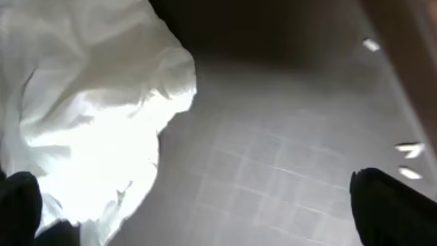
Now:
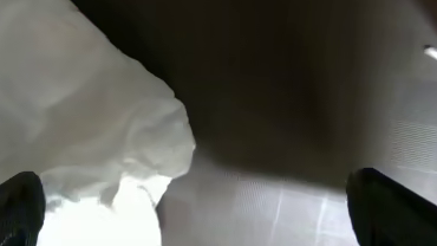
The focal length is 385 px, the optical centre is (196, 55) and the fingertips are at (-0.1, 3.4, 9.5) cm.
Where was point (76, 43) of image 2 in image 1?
out of view
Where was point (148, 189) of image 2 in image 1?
[158, 118]
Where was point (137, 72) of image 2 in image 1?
[164, 29]
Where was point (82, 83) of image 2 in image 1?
[127, 26]
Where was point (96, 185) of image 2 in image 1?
[126, 104]
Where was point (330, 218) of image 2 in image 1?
[283, 158]
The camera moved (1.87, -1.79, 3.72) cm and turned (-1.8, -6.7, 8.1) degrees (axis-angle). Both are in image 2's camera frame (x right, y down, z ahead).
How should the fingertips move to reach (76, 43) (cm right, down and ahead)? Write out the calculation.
Same point in image 1: out of view, so can't triangulate
Depth: about 9.4 cm
Right of the camera = (x - centre x) * depth / focal length = (76 - 196) * 9.4 / 385 = -2.9 cm
Down from the camera = (y - centre y) * depth / focal length = (43 - 55) * 9.4 / 385 = -0.3 cm
From the fingertips = (right, down, depth) - fingertips = (-2.9, -0.3, 9.4) - (-0.1, 3.4, 9.5) = (-2.8, -3.7, -0.1) cm
Would closing now pinch that exact spot? no
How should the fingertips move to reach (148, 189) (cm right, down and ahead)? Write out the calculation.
Same point in image 1: (158, 118)
Lens distortion: small
Corrected for the turn = (158, 118) rotated by (1.8, 6.7, -8.1) degrees = (211, 107)
Disparity in y = 107 - 189 = -82 px
Pixels from centre = 107 - 55 = 52 px
Depth = (focal length * move down - pixels from centre * move ahead) / disparity = (385 * (-1.79) - 52 * 3.72) / (-82) = (-689.15 - 193.44) / (-82) = -882.59 / (-82) = 10.8 cm
Right of the camera = (x - centre x) * depth / focal length = (148 - 196) * 10.8 / 385 = -1.3 cm
Down from the camera = (y - centre y) * depth / focal length = (189 - 55) * 10.8 / 385 = 3.8 cm
From the fingertips = (right, down, depth) - fingertips = (-1.3, 3.8, 10.8) - (-0.1, 3.4, 9.5) = (-1.2, 0.4, 1.3) cm
Would closing now pinch that exact spot? maybe
